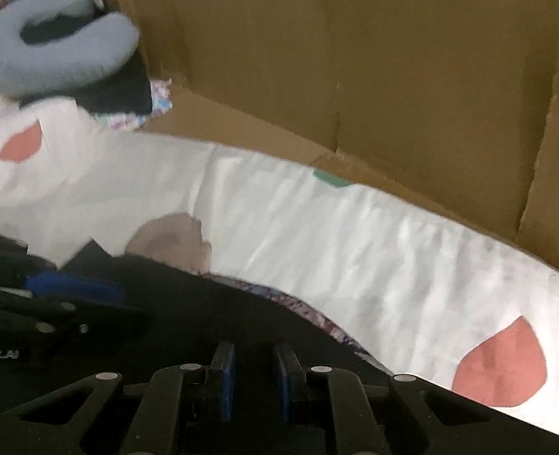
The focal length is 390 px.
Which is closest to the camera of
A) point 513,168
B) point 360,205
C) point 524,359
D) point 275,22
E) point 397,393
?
point 397,393

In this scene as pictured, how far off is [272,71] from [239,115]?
96mm

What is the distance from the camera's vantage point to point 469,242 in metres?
0.274

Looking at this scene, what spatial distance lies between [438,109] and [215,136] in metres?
0.279

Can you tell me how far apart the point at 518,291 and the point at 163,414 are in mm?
257

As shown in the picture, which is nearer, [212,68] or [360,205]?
[360,205]

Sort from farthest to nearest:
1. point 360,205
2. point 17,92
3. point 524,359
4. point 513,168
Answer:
point 17,92 > point 360,205 > point 513,168 > point 524,359

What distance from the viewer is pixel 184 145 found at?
0.414 metres

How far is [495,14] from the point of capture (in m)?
0.199

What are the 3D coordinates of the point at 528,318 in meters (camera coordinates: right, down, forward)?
(0.172, 0.058, 0.217)

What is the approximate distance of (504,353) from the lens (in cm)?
20.5

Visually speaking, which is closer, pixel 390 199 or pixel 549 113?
pixel 549 113

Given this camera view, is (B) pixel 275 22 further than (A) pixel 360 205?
Yes

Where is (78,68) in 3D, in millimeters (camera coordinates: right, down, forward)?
(-278, -231, 458)

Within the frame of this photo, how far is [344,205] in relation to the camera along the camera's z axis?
1.048ft

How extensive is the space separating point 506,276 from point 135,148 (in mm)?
397

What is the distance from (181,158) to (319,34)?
0.191 metres

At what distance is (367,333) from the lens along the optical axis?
23.4 cm

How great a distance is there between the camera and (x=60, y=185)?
38.6cm

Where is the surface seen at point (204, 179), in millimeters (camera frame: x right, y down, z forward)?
(-72, -47, 365)

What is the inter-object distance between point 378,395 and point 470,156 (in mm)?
262

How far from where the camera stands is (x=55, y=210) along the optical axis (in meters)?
0.359

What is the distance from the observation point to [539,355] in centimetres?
19.7
